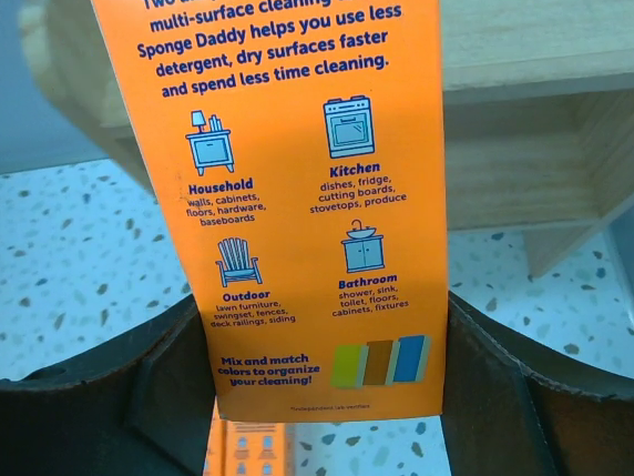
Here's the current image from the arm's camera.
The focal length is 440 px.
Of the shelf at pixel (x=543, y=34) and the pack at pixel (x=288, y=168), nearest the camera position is the pack.
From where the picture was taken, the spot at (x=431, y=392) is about 4.7 inches away.
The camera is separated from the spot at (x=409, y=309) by 4.3 inches.
